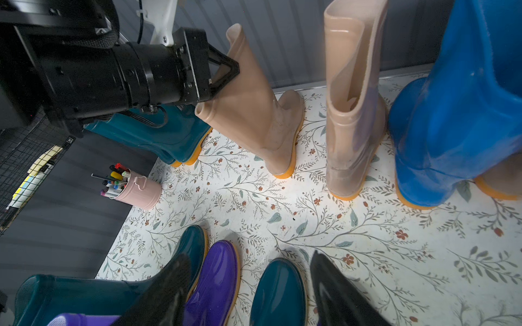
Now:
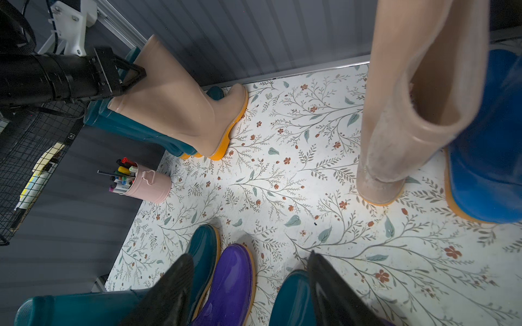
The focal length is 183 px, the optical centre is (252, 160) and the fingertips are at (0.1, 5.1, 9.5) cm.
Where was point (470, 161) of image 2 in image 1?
[405, 158]
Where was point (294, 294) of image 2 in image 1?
[273, 280]
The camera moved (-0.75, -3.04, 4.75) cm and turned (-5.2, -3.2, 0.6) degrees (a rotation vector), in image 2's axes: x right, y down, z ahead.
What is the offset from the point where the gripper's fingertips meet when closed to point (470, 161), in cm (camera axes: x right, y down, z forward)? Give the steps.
In image 1: (405, 158)
Lens distortion: small
Without the rotation = (405, 158) rotated by (5.2, 3.2, -0.6) degrees = (424, 139)
Shift in x = 424 - 470 = -46 px
Pixels from centre = 424 - 252 = 172 px
Depth = (focal length * move right - pixels from centre * move ahead) / shift = (183 * (-0.75) - 172 * 4.75) / (-46) = (-137.25 - 817) / (-46) = -954.25 / (-46) = 20.7 cm
Right of the camera = (x - centre x) * depth / focal length = (470 - 252) * 20.7 / 183 = 24.7 cm
Down from the camera = (y - centre y) * depth / focal length = (161 - 160) * 20.7 / 183 = 0.1 cm
Offset = (right, down, depth) - fingertips = (24.7, 0.1, 20.7) - (0.1, 5.1, 9.5) = (24.6, -5.0, 11.2) cm
Would closing now pinch that exact spot? no
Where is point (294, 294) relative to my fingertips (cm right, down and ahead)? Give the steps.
In image 1: (273, 280)
Lens distortion: small
Without the rotation = (273, 280) rotated by (5.2, 3.2, -0.6) degrees = (283, 258)
Shift in y = 258 - 294 = -36 px
Pixels from centre = 258 - 160 = 98 px
Depth = (focal length * move down - pixels from centre * move ahead) / shift = (183 * (-3.04) - 98 * 4.75) / (-36) = (-556.32 - 465.5) / (-36) = -1021.82 / (-36) = 28.4 cm
Right of the camera: about 6.5 cm
Down from the camera: about 19.6 cm
Offset = (right, down, depth) - fingertips = (6.5, 19.6, 28.4) - (0.1, 5.1, 9.5) = (6.4, 14.5, 18.9) cm
Would closing now pinch that exact spot? no
